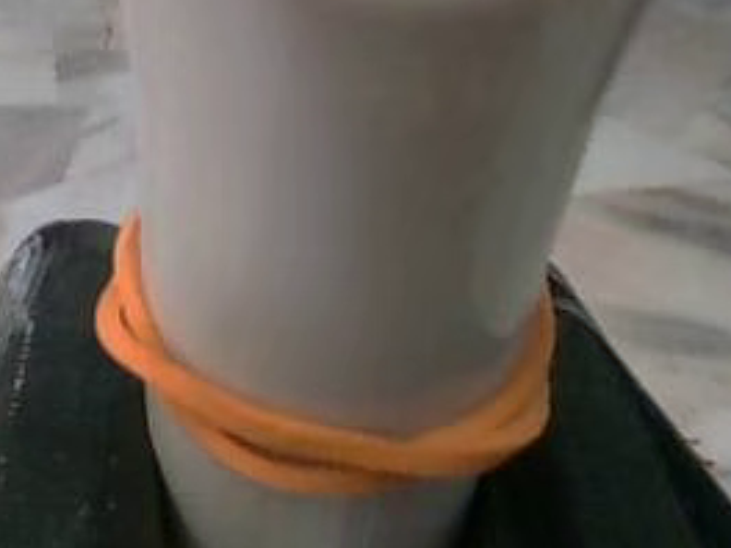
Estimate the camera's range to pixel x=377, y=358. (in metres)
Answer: About 0.057 m.
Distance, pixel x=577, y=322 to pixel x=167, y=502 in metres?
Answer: About 0.031 m.
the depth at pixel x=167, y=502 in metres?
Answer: About 0.068 m.
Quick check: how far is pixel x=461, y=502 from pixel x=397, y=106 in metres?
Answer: About 0.024 m.
